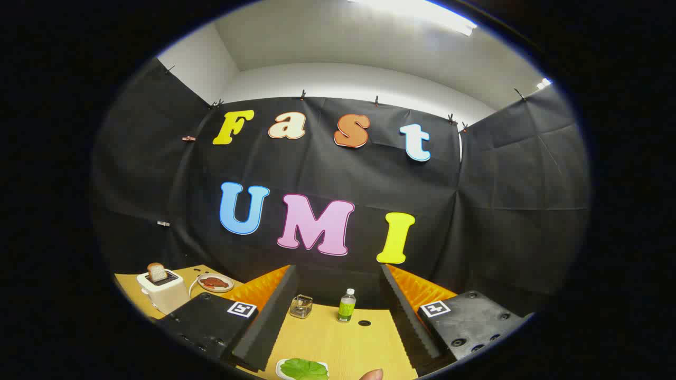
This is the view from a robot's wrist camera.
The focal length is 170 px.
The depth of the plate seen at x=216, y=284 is 59.3 centimeters.
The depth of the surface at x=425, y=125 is 94.8 centimeters.
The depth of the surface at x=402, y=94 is 105.3 centimeters.
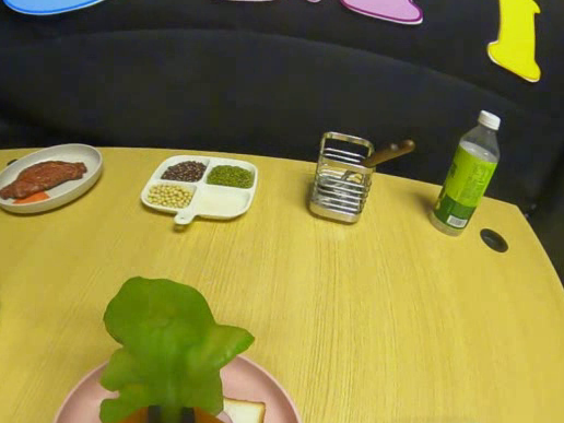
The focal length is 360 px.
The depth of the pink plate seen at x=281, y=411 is 24.2 centimeters.
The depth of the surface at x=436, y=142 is 68.5 centimeters.
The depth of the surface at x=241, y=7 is 51.1 centimeters.
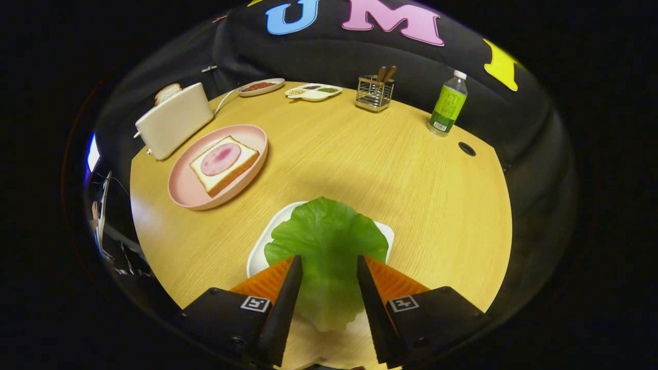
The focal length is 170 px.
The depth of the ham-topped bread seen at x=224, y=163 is 22.2 centimeters.
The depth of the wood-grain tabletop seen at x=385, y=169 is 26.5 centimeters.
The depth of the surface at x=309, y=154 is 28.6 centimeters.
